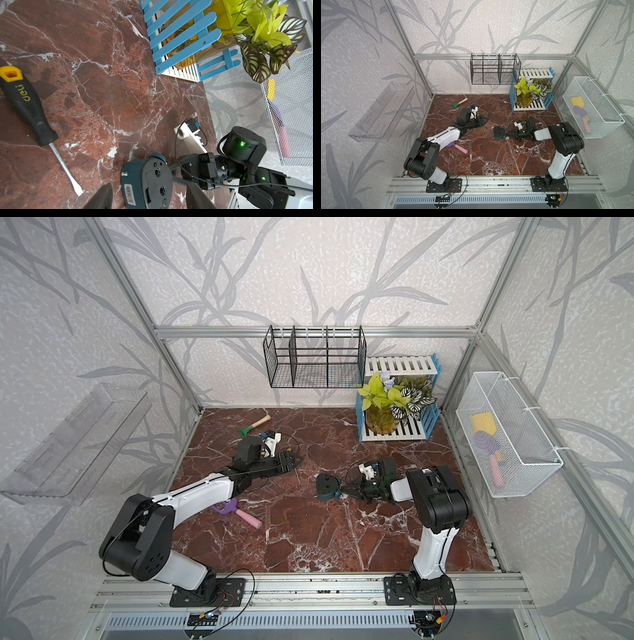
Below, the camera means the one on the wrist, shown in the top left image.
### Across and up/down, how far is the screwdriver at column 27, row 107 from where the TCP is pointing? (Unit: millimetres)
left by 131 millimetres, up by 33 millimetres

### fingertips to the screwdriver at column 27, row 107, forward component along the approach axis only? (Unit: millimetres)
68 millimetres

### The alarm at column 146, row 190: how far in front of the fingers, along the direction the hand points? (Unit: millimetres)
64 millimetres

